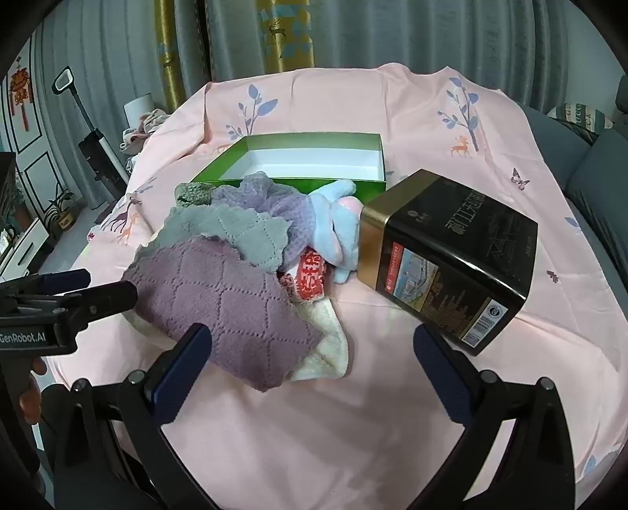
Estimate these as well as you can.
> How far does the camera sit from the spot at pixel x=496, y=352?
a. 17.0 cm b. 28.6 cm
a
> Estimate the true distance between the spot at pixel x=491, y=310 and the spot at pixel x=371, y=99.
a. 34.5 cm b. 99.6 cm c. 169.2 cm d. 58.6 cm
d
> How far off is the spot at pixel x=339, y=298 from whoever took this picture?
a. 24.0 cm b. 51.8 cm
a
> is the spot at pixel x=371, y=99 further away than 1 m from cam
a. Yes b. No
b
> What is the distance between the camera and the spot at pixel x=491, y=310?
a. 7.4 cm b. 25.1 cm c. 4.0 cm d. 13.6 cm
d
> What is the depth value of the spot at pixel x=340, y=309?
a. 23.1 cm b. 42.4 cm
a
